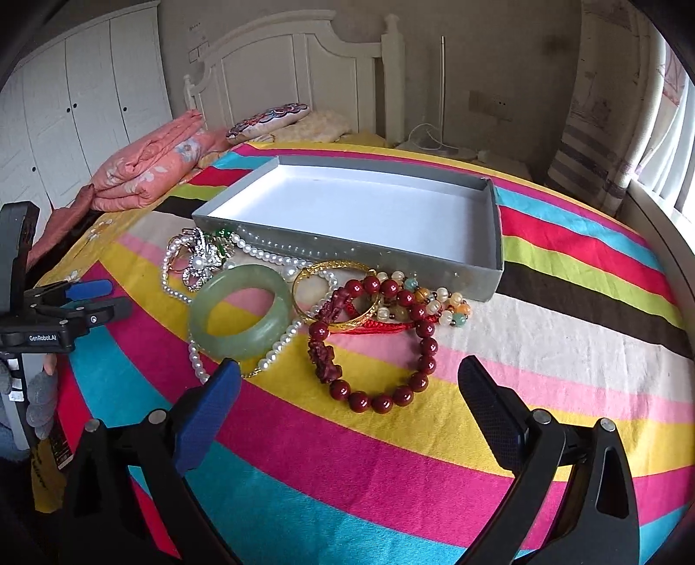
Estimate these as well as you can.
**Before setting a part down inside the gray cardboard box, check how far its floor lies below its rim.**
29 mm

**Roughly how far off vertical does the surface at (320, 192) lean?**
90°

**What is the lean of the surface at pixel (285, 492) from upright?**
90°

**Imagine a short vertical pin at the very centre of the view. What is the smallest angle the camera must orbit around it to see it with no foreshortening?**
45°

